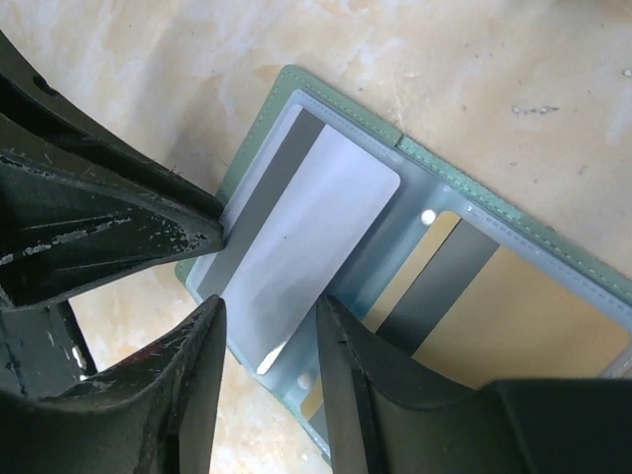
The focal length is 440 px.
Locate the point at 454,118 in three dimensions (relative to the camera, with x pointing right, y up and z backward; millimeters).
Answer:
(42, 37, -140)

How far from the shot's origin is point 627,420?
3.4 centimetres

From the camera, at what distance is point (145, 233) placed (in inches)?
6.22

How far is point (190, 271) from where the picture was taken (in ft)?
0.64

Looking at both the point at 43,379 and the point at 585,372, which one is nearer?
the point at 585,372

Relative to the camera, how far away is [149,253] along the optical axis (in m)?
0.16

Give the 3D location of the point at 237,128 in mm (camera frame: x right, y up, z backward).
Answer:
(-34, 46, -186)

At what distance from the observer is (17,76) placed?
0.14 metres

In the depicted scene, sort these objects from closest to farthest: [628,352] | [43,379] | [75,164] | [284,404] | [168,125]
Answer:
[628,352], [75,164], [284,404], [168,125], [43,379]

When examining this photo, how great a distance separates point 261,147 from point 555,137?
10.1 cm

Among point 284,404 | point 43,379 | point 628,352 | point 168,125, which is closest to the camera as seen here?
point 628,352

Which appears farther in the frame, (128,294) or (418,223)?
(128,294)

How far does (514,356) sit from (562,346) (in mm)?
12

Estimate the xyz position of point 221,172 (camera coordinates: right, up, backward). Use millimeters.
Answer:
(-41, 28, -189)

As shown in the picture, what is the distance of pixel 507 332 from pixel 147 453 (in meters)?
0.10

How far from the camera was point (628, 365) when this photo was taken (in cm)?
11.4

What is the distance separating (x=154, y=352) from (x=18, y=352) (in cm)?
24.3

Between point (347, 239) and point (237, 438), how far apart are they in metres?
0.10

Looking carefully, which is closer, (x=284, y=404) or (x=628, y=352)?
(x=628, y=352)

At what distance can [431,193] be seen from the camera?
139 mm

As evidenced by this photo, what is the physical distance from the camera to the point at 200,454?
9.1 cm

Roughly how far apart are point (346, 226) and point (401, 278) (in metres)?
0.03

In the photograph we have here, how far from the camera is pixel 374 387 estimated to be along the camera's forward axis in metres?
0.07
